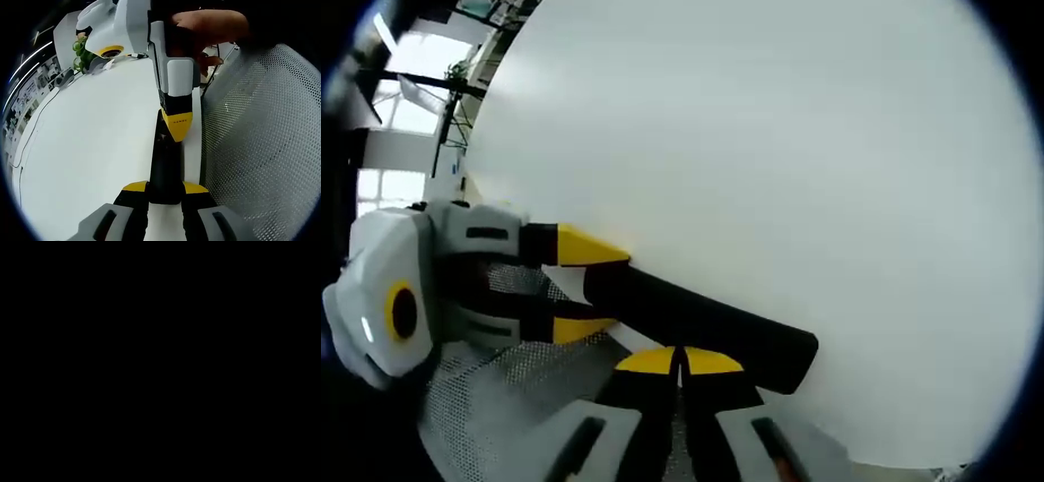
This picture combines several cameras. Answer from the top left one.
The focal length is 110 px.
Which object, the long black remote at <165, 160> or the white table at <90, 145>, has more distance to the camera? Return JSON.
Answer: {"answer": "white table"}
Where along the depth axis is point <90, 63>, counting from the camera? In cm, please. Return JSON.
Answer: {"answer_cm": 33.6}
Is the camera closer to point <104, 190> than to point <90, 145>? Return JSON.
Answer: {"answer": true}
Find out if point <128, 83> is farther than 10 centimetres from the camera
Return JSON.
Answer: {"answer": true}
